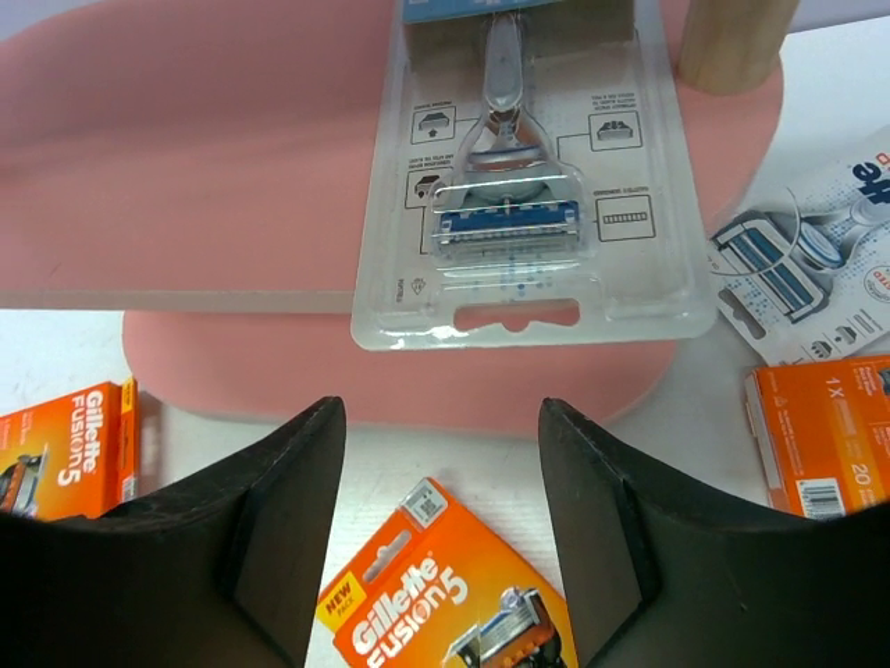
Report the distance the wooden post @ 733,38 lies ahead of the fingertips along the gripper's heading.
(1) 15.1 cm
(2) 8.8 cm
2
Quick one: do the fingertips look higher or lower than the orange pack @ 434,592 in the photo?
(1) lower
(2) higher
2
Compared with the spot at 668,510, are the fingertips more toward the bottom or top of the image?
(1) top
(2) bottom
1
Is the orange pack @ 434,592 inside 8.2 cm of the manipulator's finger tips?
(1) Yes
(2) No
2
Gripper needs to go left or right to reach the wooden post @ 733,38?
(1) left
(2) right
2
